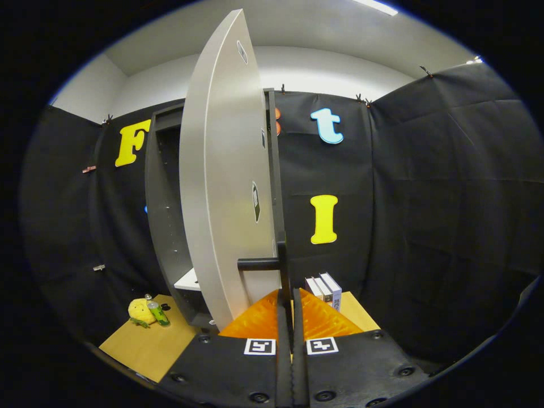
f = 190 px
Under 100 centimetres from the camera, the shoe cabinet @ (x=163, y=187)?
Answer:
Yes
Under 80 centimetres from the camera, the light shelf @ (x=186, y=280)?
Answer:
Yes
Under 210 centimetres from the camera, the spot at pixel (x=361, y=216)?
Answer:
Yes
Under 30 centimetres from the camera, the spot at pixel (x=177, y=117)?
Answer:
No
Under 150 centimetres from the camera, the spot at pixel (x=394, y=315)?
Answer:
Yes
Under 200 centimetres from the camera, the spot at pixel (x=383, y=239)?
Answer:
Yes
